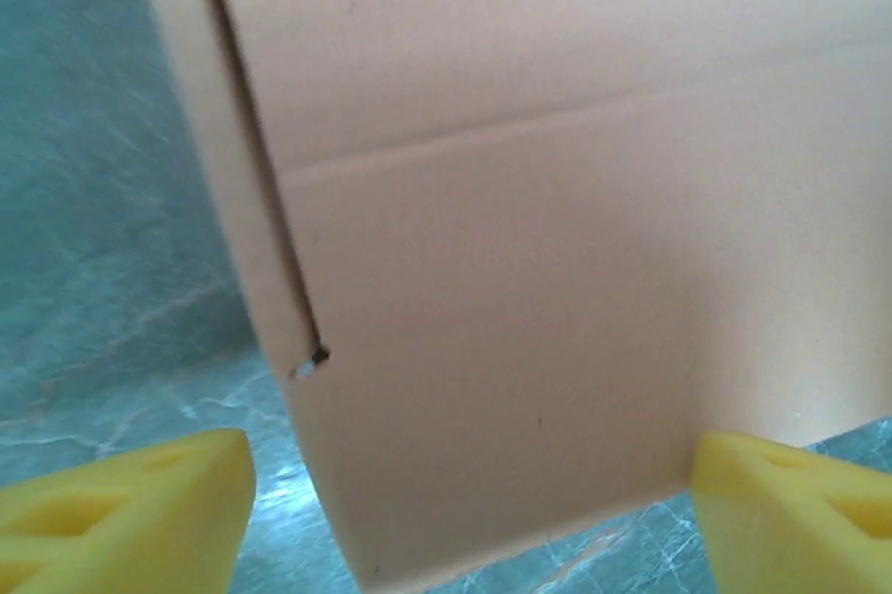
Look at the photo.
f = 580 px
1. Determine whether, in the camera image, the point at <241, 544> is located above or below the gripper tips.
below
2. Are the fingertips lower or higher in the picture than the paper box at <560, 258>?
lower
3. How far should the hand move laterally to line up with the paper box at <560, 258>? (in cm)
1.2 centimeters right
